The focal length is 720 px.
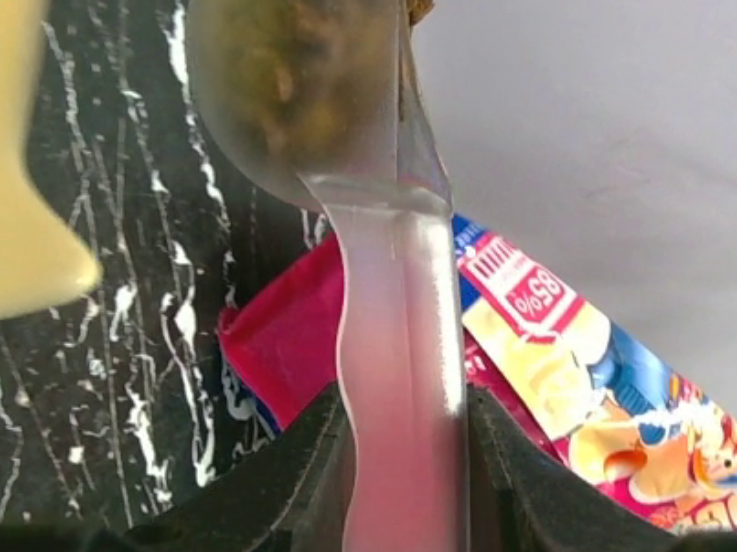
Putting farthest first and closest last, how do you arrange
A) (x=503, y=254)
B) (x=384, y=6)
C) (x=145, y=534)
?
1. (x=503, y=254)
2. (x=384, y=6)
3. (x=145, y=534)

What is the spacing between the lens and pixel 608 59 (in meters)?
0.626

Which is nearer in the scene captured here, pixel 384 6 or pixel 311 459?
pixel 311 459

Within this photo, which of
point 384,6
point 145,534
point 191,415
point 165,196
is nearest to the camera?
point 145,534

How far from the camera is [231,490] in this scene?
88mm

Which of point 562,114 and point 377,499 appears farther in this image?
point 562,114

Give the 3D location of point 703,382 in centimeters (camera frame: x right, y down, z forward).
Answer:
(37.2, 11.9, 76.6)

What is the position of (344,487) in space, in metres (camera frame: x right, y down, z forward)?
(-0.004, 0.034, 0.115)

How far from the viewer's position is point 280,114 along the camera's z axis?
12.7 cm

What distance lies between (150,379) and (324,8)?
0.664 feet

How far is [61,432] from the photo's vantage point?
0.237 metres

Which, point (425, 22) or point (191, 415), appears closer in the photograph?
point (191, 415)

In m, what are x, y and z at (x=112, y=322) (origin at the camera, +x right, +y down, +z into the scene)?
(-0.091, 0.017, 0.261)

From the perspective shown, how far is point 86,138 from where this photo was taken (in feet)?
0.780

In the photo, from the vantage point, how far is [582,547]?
0.066 meters

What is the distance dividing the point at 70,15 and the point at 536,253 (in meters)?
0.587

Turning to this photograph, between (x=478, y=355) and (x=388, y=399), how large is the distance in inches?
8.78

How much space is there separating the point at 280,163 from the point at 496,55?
566 mm

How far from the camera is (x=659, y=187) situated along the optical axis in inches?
26.38

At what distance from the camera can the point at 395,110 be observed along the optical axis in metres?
0.125

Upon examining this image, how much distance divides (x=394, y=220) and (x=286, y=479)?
55mm

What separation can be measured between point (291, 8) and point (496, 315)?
247 millimetres

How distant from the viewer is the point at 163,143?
28.2 centimetres
